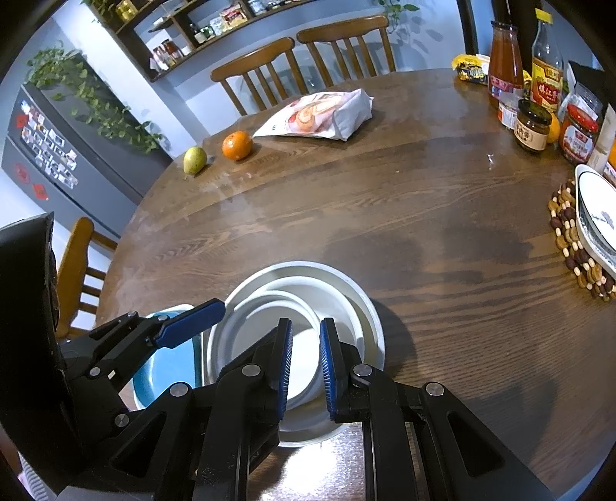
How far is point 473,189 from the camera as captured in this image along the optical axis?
22.0 centimetres

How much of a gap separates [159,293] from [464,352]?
1.345 feet

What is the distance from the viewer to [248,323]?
7.18 inches

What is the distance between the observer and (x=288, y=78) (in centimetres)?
99.2

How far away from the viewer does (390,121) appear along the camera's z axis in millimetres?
327

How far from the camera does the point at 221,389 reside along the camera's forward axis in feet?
0.218

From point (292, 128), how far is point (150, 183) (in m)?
1.235

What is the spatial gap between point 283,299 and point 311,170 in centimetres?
22.7

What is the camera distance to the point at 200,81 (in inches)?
38.60

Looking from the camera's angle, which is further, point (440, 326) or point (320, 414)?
point (440, 326)

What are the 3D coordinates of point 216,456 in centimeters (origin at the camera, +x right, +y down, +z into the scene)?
(-2.2, 4.7, 4.1)

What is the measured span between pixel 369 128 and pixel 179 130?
50.96 inches

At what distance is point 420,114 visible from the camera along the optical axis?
31.4cm

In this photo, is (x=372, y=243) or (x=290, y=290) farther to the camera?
(x=372, y=243)

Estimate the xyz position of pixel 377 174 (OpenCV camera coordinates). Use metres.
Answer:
(0.092, -0.115, 0.280)

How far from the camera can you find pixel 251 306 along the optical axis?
0.588 feet

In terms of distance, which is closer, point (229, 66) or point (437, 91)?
point (437, 91)
